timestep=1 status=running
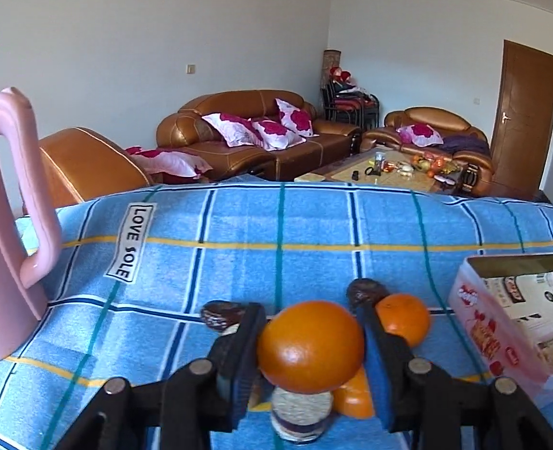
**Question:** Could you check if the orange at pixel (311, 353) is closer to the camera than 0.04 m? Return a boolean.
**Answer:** false

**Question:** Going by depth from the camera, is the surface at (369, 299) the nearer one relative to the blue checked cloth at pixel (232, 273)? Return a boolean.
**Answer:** true

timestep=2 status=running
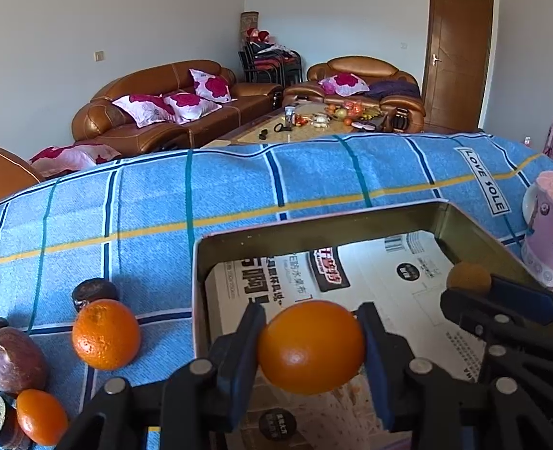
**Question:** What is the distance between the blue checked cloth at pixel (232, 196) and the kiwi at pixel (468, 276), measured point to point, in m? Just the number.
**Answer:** 0.19

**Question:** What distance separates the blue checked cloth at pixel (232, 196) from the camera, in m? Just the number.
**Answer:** 0.25

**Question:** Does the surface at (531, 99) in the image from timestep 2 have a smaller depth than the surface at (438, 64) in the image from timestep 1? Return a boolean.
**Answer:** true

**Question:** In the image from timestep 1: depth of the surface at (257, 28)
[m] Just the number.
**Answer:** 2.74

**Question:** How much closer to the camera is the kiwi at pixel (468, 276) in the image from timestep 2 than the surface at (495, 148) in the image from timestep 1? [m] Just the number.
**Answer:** 3.00

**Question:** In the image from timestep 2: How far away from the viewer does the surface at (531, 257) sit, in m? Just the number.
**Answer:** 0.20

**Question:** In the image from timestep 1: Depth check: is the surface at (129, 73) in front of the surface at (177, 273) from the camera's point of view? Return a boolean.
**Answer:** false

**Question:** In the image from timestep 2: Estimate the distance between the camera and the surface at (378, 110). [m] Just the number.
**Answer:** 1.97

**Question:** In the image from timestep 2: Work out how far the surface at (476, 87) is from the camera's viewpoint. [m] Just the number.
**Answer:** 3.02

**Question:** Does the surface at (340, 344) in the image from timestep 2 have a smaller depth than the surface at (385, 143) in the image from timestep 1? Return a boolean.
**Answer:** true

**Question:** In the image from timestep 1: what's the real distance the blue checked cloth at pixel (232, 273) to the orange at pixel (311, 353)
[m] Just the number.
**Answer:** 0.19

